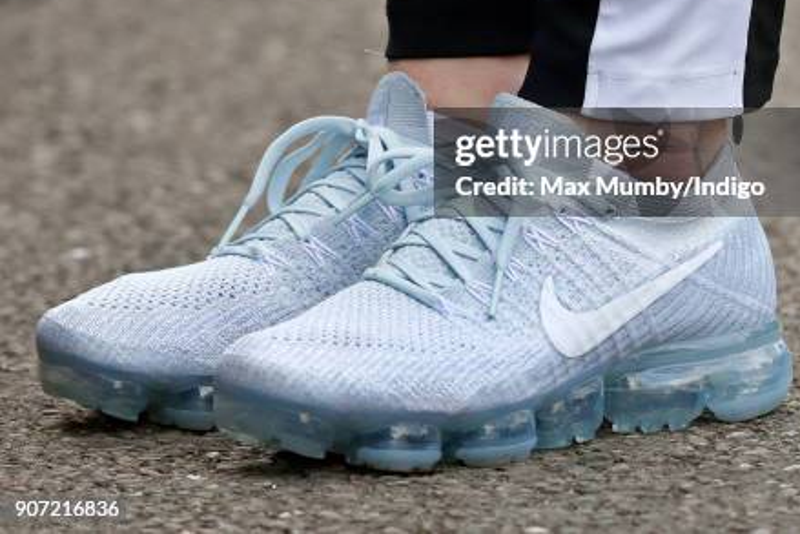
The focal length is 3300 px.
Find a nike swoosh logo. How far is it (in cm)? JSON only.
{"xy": [611, 312], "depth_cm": 151.3}
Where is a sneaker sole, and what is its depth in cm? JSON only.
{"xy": [538, 421], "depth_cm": 150.9}
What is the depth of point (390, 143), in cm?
158.9
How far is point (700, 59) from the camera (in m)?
1.493
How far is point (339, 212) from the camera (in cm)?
159.1
